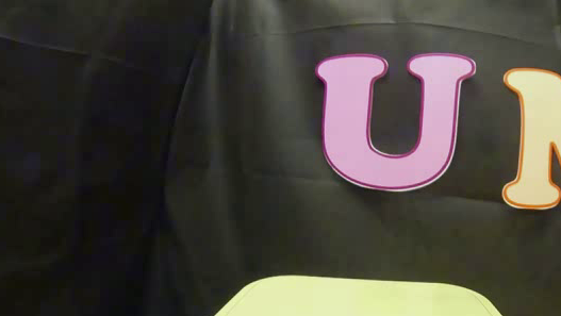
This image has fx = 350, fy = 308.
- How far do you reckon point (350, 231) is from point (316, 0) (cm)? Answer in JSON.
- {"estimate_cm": 60}
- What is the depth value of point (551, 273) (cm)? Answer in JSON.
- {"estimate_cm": 45}
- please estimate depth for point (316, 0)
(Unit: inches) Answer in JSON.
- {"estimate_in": 28}
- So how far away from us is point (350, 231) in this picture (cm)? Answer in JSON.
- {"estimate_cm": 66}
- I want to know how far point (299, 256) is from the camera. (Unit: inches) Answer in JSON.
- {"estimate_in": 28}
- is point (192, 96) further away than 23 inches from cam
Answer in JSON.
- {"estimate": true}
